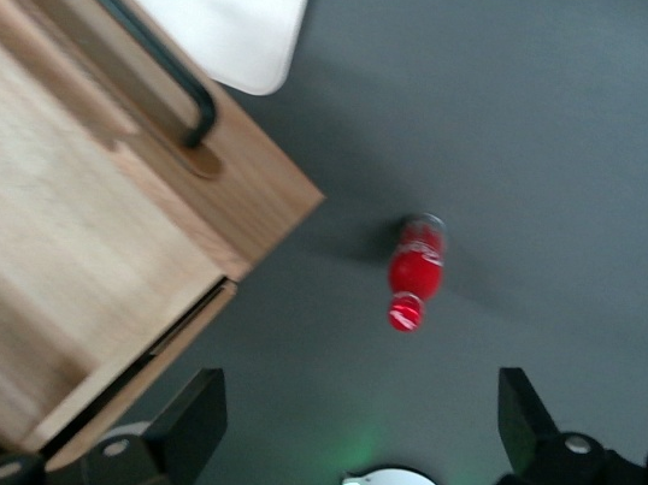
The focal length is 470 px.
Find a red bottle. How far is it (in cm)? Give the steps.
Location: (417, 260)
Edges: (389, 270), (441, 275)
Size in the image = sqrt((441 - 389)^2 + (275 - 270)^2) = 52 px
True size: about 5.3 cm
Distance = focal length * true size / size in the image = 470 * 5.3 / 52 = 47.9 cm
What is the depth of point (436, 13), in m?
0.48
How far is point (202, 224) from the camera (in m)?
0.24
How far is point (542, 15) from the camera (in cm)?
46.3
